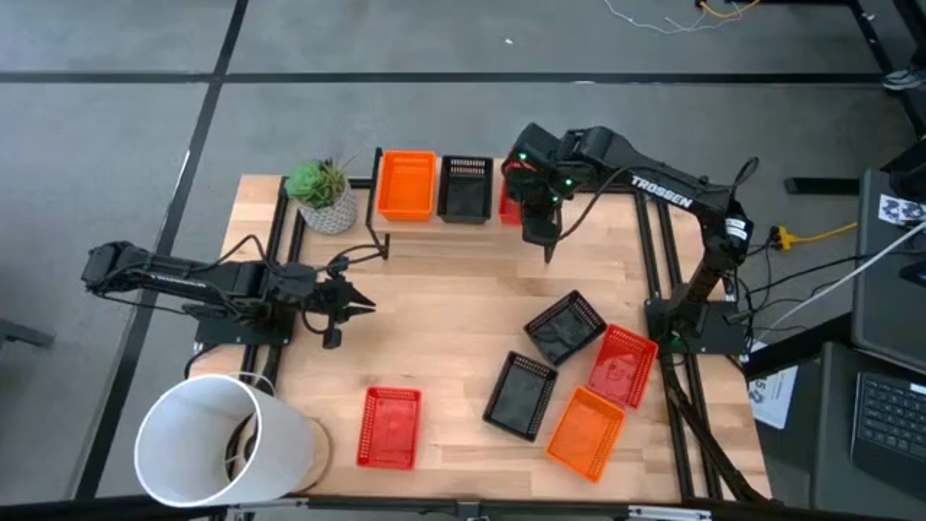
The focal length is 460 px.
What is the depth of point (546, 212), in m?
0.831
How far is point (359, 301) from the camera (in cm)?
94.8
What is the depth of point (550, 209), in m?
0.837
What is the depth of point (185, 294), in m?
0.863
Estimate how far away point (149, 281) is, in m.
0.837
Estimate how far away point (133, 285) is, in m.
0.830
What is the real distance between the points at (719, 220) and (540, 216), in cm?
28.5
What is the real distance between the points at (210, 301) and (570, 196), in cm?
70.7
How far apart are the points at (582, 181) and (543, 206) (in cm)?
10.6
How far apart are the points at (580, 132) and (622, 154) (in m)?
0.083
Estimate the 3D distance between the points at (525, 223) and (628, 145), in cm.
21.7
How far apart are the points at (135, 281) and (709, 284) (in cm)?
102.1
